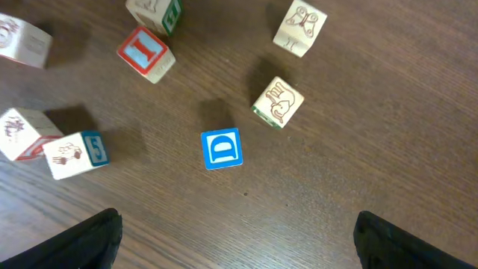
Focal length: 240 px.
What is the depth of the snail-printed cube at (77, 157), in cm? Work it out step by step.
Actual size ≈ 3.0 cm
Edges: (70, 135), (82, 172)
Apparent size = √((82 − 70)² + (172 − 135)²) = 39 px
Distance from the camera = focal length × actual size ÷ apparent size = 240 × 3.0 ÷ 39 = 18.5 cm
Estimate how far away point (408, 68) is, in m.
0.233
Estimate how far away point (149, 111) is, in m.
0.219
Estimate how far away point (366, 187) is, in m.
0.230
